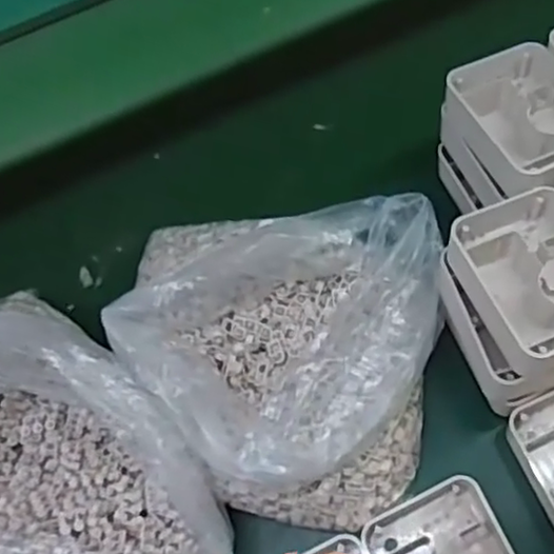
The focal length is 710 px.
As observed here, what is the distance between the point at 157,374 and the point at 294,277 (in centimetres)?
15.3

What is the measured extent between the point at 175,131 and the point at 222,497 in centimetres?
40.2

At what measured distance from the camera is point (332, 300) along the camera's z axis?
0.624 metres

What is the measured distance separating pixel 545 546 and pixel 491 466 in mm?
74

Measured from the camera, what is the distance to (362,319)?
0.575 meters

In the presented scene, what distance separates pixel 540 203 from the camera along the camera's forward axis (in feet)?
1.778

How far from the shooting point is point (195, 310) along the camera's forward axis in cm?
61.8

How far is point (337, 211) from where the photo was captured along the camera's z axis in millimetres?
621

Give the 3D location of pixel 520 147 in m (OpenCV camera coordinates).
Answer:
(0.198, -0.105, 0.555)

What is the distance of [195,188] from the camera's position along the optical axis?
2.624ft

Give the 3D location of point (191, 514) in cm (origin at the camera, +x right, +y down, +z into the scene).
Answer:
(-6.1, 17.5, 53.7)

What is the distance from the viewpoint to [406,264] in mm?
566

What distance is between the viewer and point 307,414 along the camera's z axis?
0.545 metres

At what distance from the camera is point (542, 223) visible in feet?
1.802

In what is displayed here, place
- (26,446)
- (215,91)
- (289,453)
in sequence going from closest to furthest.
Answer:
(289,453) < (26,446) < (215,91)

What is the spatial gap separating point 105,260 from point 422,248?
32.8cm

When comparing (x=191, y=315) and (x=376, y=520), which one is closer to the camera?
(x=376, y=520)

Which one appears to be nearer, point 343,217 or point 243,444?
point 243,444

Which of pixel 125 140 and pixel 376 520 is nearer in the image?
pixel 376 520

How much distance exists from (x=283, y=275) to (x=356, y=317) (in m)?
0.097

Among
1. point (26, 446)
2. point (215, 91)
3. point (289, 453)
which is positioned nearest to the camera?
point (289, 453)

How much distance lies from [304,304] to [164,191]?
0.252 metres

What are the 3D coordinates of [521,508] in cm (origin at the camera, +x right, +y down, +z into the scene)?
(20.0, 19.0, 55.7)
